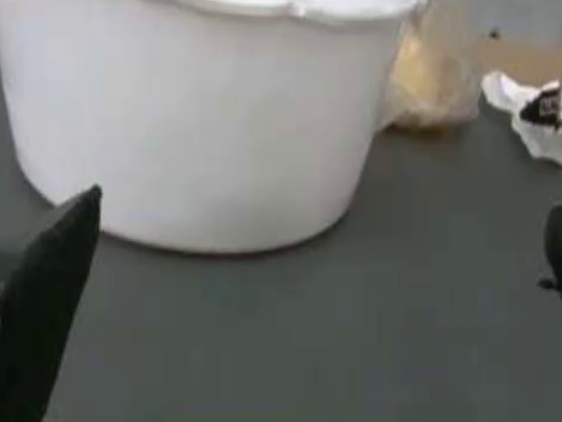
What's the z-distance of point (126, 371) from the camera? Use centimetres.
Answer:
20.4
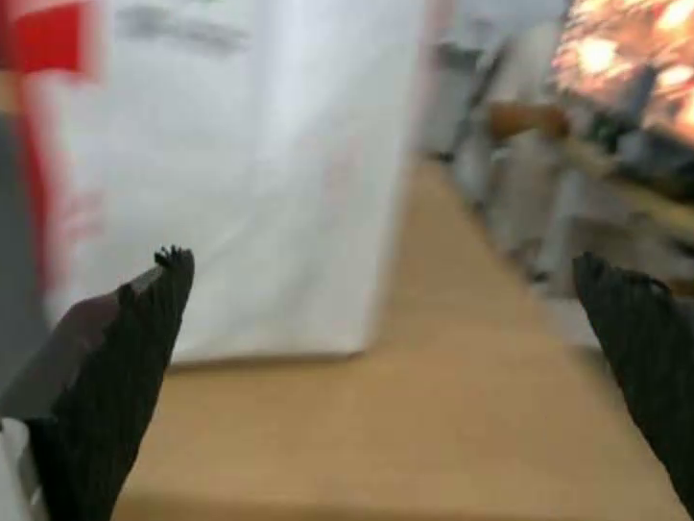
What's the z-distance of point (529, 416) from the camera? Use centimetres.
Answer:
39.1
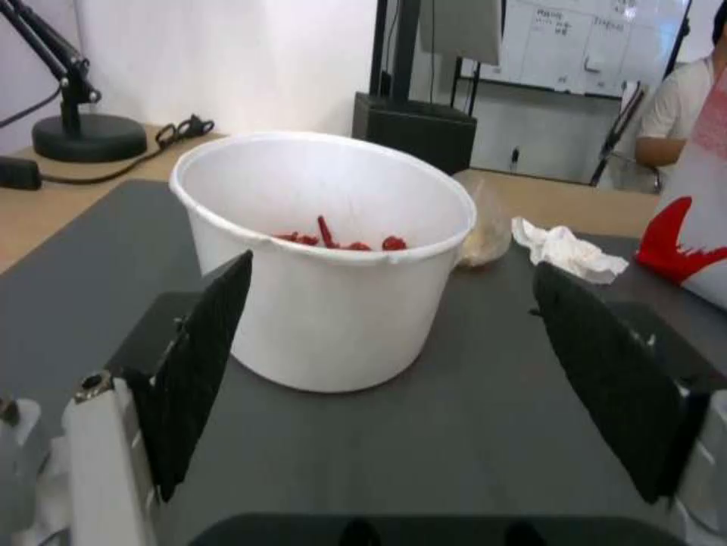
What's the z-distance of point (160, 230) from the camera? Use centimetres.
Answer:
39.4
